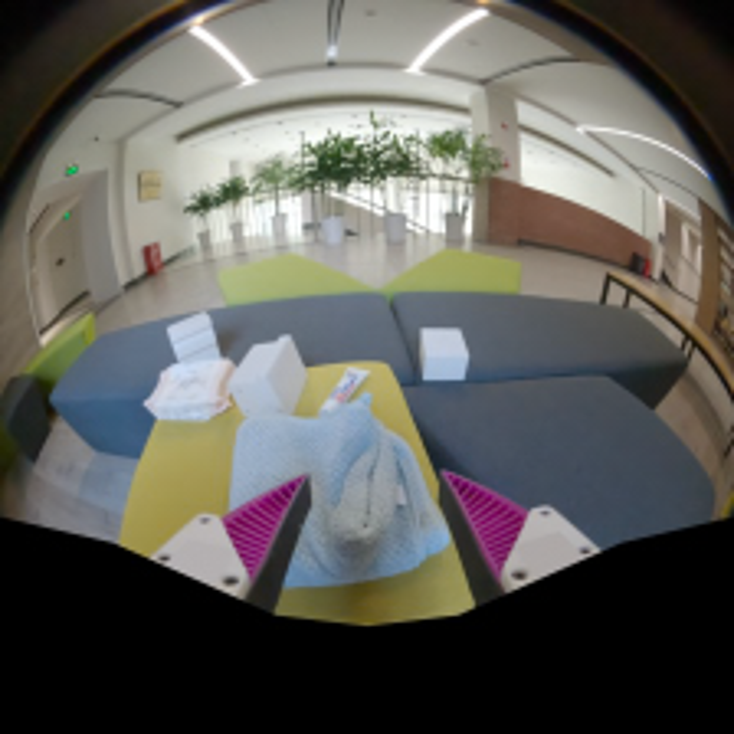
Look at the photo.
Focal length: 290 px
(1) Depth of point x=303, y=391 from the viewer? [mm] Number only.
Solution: 425
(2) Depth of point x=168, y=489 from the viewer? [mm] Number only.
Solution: 281
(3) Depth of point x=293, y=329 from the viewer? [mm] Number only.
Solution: 708
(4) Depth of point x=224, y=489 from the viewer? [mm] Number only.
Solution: 293
